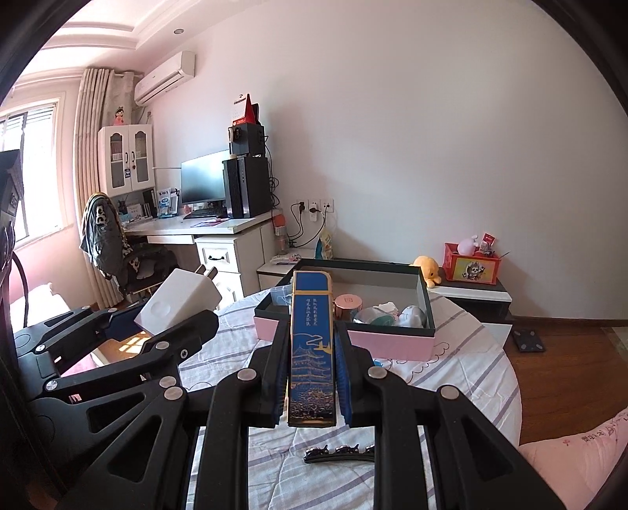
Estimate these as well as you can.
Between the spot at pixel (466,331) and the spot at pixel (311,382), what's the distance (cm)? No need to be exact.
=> 39 centimeters.
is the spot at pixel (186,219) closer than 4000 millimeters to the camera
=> Yes.
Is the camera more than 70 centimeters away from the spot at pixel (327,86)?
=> Yes.
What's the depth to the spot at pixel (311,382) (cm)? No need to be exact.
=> 9 centimeters.
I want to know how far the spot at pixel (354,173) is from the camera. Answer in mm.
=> 1388 millimeters.
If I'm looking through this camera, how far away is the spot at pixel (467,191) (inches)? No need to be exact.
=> 46 inches.
